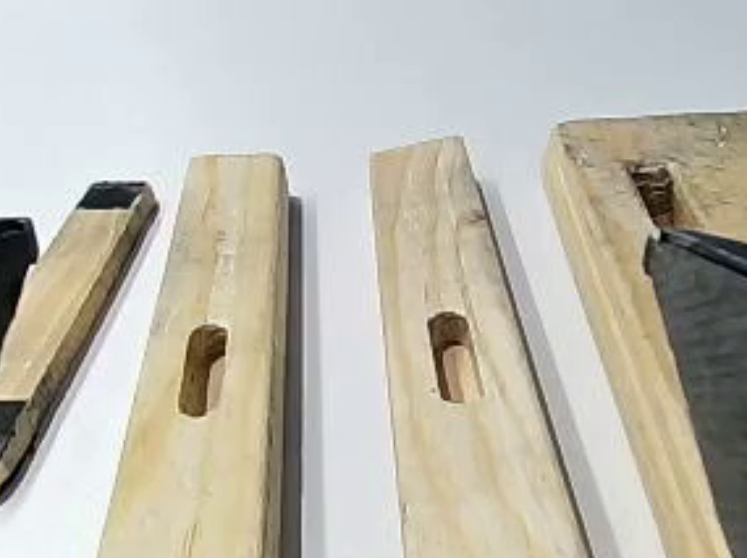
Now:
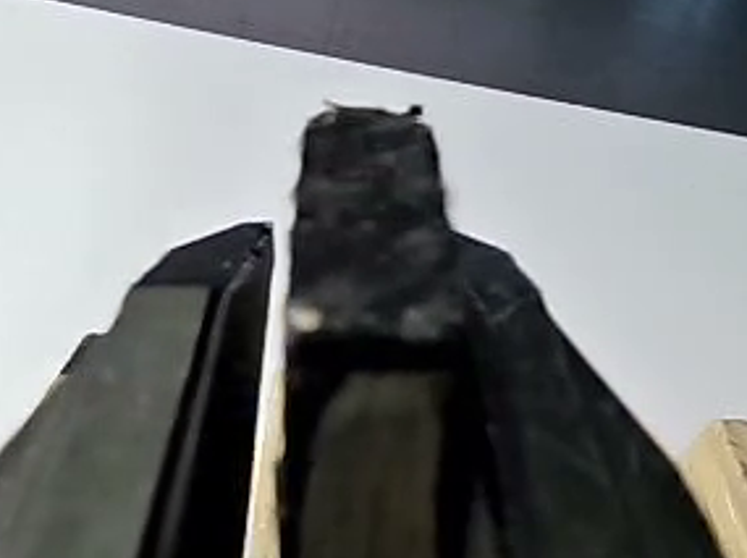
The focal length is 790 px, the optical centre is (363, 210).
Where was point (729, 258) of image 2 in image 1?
[631, 24]
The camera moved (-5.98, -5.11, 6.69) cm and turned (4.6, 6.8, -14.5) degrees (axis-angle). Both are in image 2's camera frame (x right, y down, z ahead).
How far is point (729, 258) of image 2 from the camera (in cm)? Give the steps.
Match in image 1: (631, 24)
Lens distortion: small
Corrected for the turn = (631, 24) rotated by (-4.6, -6.8, 14.5) degrees = (556, 152)
Shift in x = 556 - 729 = -173 px
Pixels from centre = 556 - 363 = 193 px
Depth = (focal length * move right - pixels from centre * move ahead) / shift = (790 * (-5.98) - 193 * 6.69) / (-173) = (-4724.2 - 1291.17) / (-173) = -6015.37 / (-173) = 34.8 cm
